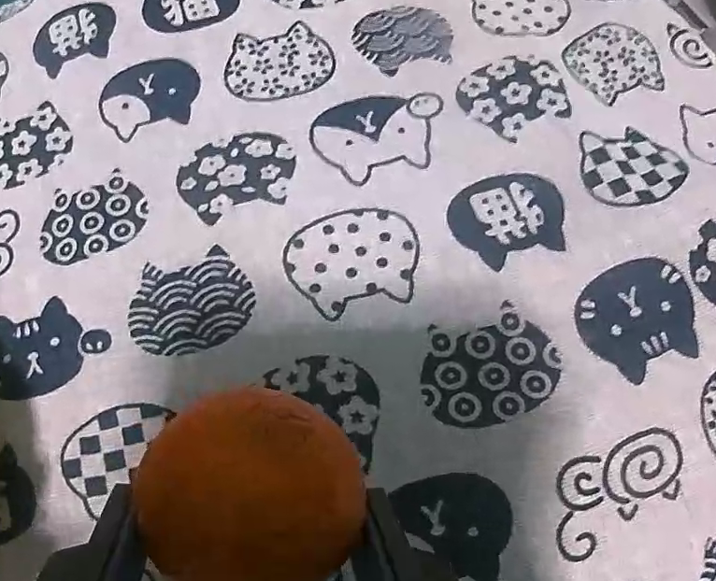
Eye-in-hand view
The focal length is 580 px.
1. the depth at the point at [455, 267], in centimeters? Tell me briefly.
The point at [455, 267] appears at a camera distance of 17.7cm.
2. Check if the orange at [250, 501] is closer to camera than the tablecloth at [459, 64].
Yes
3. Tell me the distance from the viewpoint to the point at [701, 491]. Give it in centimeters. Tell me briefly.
The estimated depth of the point at [701, 491] from the camera is 13.9cm.
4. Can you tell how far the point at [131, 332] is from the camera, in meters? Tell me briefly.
The distance from the camera to the point at [131, 332] is 0.169m.
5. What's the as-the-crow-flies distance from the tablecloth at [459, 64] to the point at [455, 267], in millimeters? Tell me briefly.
The distance from the tablecloth at [459, 64] to the point at [455, 267] is 86mm.
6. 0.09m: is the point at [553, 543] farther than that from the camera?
Yes
